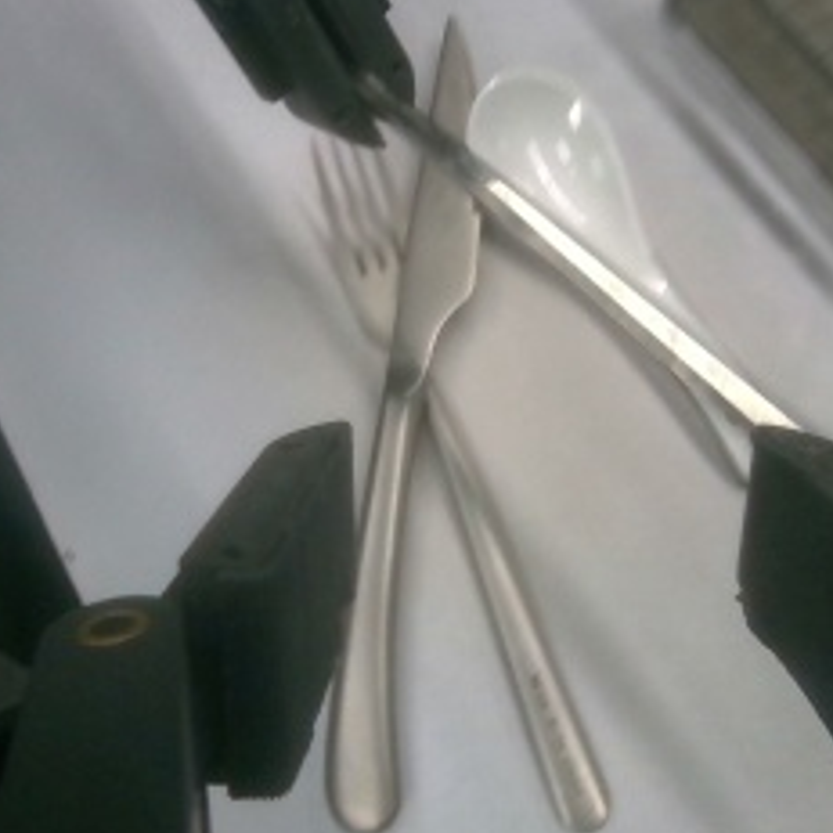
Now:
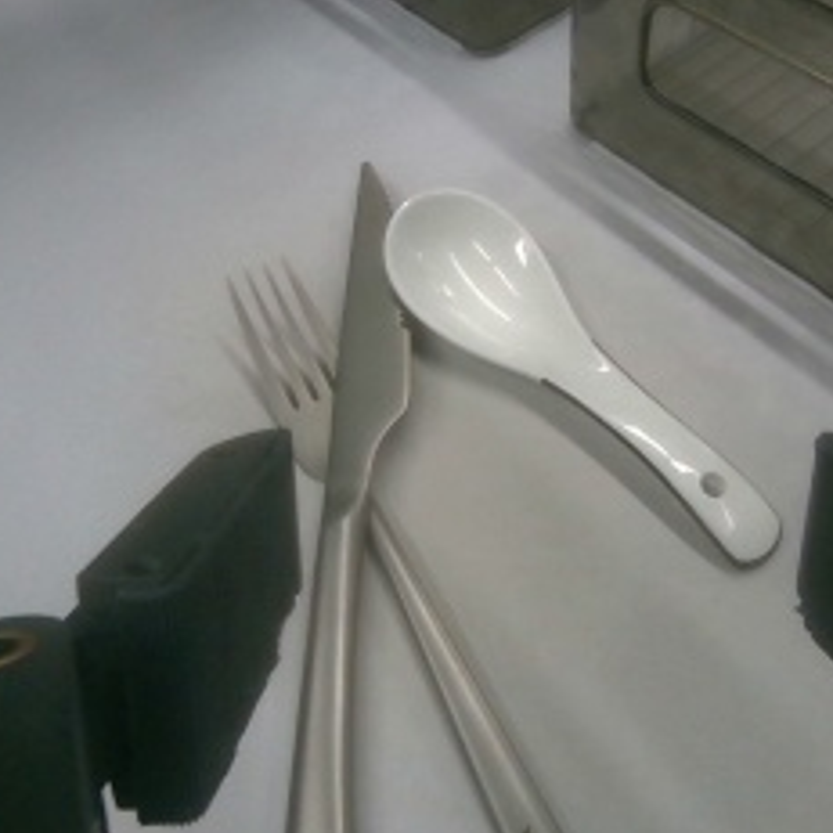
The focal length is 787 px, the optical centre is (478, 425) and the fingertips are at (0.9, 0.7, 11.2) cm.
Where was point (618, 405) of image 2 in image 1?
[663, 323]
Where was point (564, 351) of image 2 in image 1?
[624, 262]
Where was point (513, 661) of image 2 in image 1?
[539, 538]
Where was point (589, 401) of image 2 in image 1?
[639, 315]
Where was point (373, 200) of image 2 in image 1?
[456, 63]
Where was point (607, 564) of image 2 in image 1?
[631, 466]
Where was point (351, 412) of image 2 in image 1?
[417, 289]
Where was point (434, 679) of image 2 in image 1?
[470, 544]
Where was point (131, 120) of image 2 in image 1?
out of view
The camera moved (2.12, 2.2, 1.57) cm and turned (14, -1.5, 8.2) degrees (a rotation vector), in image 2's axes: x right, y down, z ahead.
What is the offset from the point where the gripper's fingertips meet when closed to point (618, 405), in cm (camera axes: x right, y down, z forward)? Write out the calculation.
Match in image 1: (663, 323)
Lens distortion: small
Without the rotation = (663, 323) rotated by (-14, 1.5, -8.2) degrees = (681, 489)
Disparity in y = 489 - 405 = 84 px
Pixels from centre = 489 - 425 = 64 px
Depth = (focal length × move down - pixels from centre × move ahead) / disparity = (787 × 2.2 - 64 × 1.57) / 84 = (1731.4 - 100.48) / 84 = 1630.92 / 84 = 19.4 cm
Right of the camera = (x - centre x) × depth / focal length = (618 - 478) × 19.4 / 787 = 3.5 cm
Down from the camera = (y - centre y) × depth / focal length = (405 - 425) × 19.4 / 787 = -0.5 cm
Offset = (right, down, depth) - fingertips = (3.5, -0.5, 19.4) - (0.9, 0.7, 11.2) = (2.6, -1.2, 8.2) cm
Would the fingertips close on that exact spot? no
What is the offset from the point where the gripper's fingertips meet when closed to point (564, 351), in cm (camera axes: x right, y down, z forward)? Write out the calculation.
Match in image 1: (624, 262)
Lens distortion: small
Without the rotation = (624, 262) rotated by (-14, 1.5, -8.2) degrees = (631, 435)
Disparity in y = 435 - 351 = 84 px
Pixels from centre = 435 - 425 = 10 px
Depth = (focal length × move down - pixels from centre × move ahead) / disparity = (787 × 2.2 - 10 × 1.57) / 84 = (1731.4 - 15.7) / 84 = 1715.7 / 84 = 20.4 cm
Right of the camera = (x - centre x) × depth / focal length = (564 - 478) × 20.4 / 787 = 2.2 cm
Down from the camera = (y - centre y) × depth / focal length = (351 - 425) × 20.4 / 787 = -1.9 cm
Offset = (right, down, depth) - fingertips = (2.2, -1.9, 20.4) - (0.9, 0.7, 11.2) = (1.3, -2.6, 9.2) cm
Would the fingertips close on that exact spot? no
